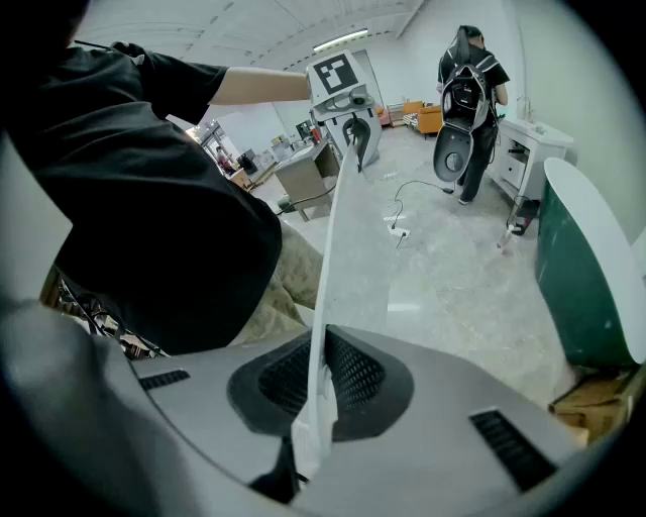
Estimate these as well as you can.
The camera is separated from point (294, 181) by 136.9cm.
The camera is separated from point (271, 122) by 339.2cm.
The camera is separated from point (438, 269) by 90.2cm.
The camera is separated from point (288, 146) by 373.6cm.
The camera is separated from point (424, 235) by 108.8cm.
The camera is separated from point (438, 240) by 101.3cm.
